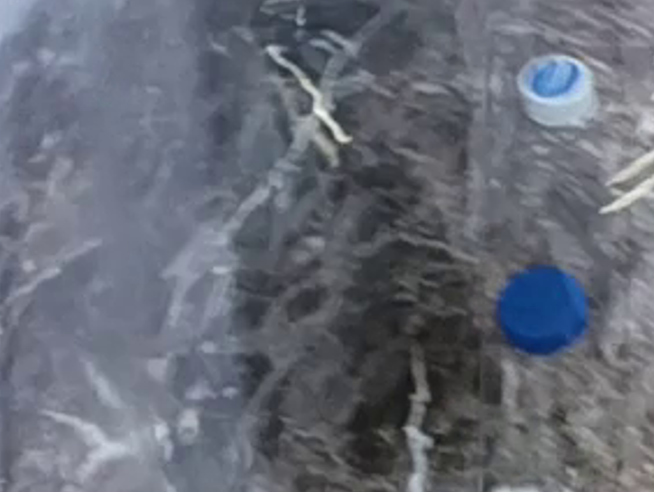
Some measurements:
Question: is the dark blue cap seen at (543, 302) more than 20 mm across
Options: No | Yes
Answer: Yes

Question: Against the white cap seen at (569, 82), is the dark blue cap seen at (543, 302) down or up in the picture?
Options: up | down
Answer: down

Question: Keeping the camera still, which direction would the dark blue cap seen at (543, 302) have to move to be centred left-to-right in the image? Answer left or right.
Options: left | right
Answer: left

